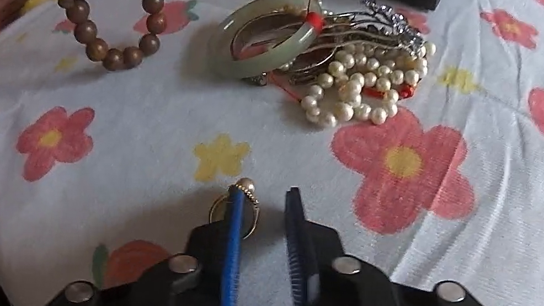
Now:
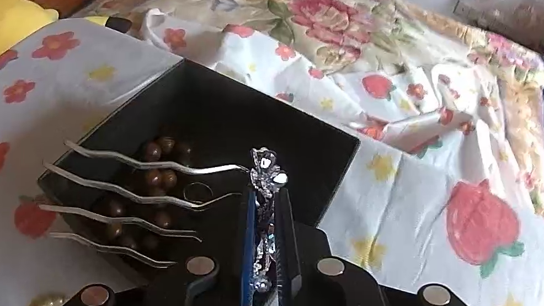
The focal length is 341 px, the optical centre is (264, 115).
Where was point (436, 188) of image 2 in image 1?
out of view
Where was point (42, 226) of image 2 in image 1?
out of view
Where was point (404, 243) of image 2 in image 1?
out of view
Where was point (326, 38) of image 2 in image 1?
out of view
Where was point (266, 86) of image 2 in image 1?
out of view
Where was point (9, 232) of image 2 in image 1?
out of view
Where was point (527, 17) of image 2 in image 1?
out of view
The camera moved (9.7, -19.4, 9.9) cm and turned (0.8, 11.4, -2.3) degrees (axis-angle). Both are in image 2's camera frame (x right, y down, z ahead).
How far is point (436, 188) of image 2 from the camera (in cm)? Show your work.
Same point in image 1: out of view, so can't triangulate
Estimated depth ~ 23.5 cm
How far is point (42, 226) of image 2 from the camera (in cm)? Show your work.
Same point in image 1: out of view, so can't triangulate
Estimated depth ~ 18.0 cm
